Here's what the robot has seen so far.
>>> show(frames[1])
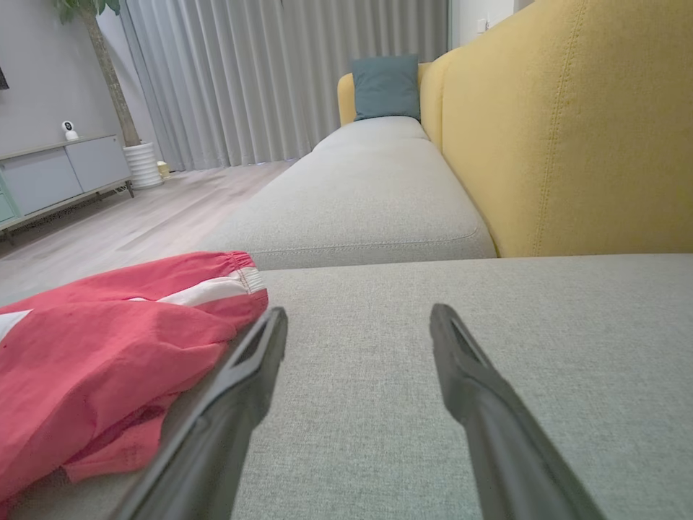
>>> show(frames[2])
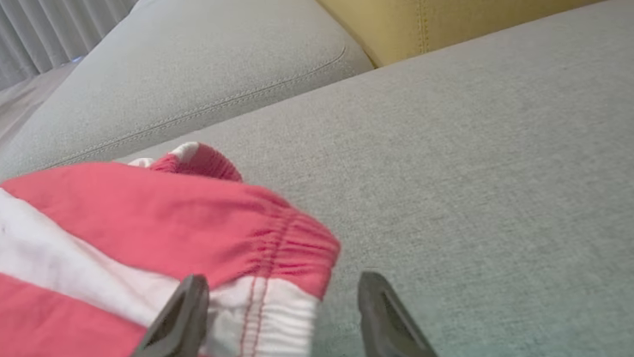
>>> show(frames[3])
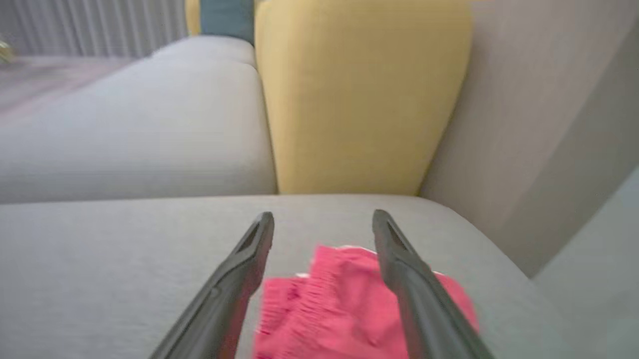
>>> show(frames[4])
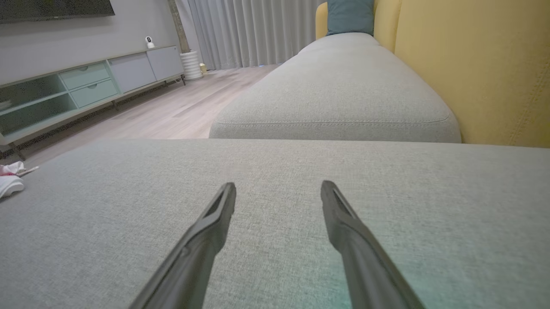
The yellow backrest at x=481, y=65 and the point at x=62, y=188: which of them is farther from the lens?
The yellow backrest at x=481, y=65
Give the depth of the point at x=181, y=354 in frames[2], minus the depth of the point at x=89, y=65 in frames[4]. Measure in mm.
-1660 mm
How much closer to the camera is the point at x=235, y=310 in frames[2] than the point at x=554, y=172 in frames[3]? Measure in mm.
211 mm
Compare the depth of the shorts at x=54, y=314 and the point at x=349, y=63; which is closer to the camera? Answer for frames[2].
The shorts at x=54, y=314
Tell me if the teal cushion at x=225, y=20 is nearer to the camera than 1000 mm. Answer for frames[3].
No
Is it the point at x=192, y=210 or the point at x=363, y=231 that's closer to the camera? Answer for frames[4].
The point at x=363, y=231
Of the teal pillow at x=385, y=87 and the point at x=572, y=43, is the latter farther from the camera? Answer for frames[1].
No
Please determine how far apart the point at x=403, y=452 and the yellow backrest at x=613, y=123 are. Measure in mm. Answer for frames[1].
454 mm
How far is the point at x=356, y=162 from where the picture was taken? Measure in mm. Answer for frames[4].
216 mm
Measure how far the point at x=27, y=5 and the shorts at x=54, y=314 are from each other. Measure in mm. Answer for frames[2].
3892 mm
